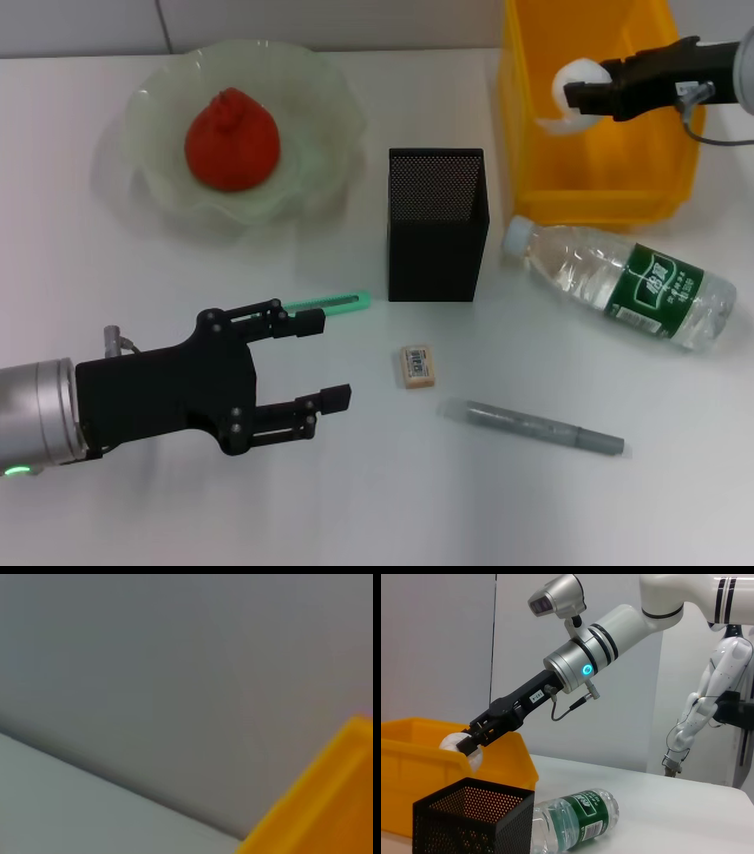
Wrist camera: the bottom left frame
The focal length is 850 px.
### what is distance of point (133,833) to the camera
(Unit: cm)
Somewhere near 41.9 centimeters.

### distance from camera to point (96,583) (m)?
Around 0.409 meters.

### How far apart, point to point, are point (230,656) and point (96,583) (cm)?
Approximately 7.5 centimeters.

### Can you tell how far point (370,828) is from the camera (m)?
0.325 meters or so.

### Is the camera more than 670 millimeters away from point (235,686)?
No.

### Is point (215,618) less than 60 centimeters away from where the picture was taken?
Yes.

